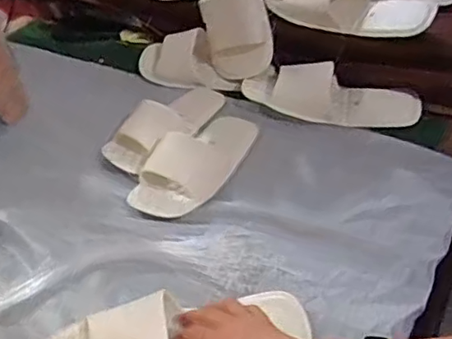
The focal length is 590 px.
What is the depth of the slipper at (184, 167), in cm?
81.5
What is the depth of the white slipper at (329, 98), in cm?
92.4
